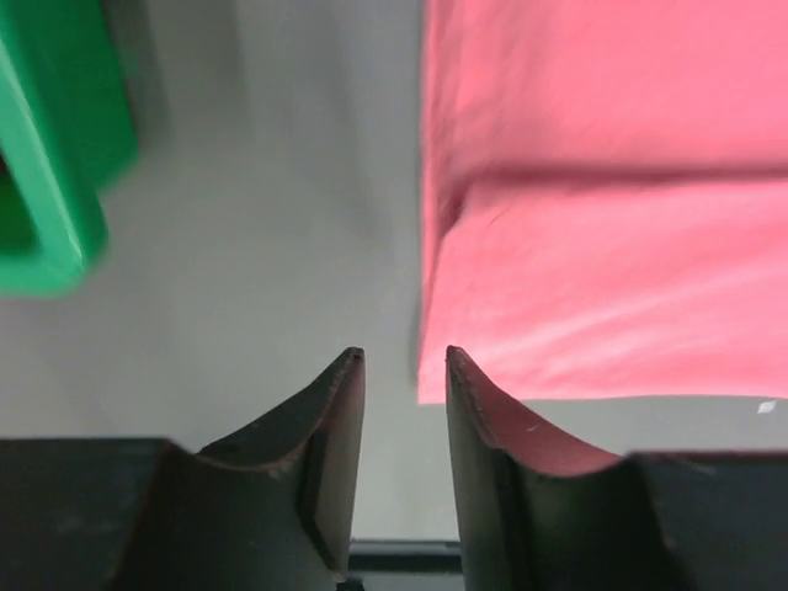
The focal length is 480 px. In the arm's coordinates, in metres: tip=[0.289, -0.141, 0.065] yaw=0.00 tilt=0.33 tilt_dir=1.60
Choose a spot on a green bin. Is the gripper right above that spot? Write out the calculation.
Green bin: pixel (49, 186)
Going straight down, the gripper lands at: (405, 278)
Offset right in the picture ≈ -0.081 m
Offset up in the picture ≈ 0.060 m
Picture right, in the arm's axes = (cos(yaw), sin(yaw)) = (cos(0.00), sin(0.00)) = (1.000, 0.000)
Picture up, in the arm's axes = (-sin(yaw), cos(yaw)) = (0.000, 1.000)
Move = offset right · picture right + offset up · picture up = -0.081 · (1.000, 0.000) + 0.060 · (0.000, 1.000) = (-0.081, 0.060) m
Goal = tip + move = (0.289, -0.141) + (-0.081, 0.060) = (0.208, -0.081) m
Distance to move = √((-0.081)² + 0.060²) = 0.101 m
Lined up (within 0.02 m)? 0.101 ≥ 0.02, so no
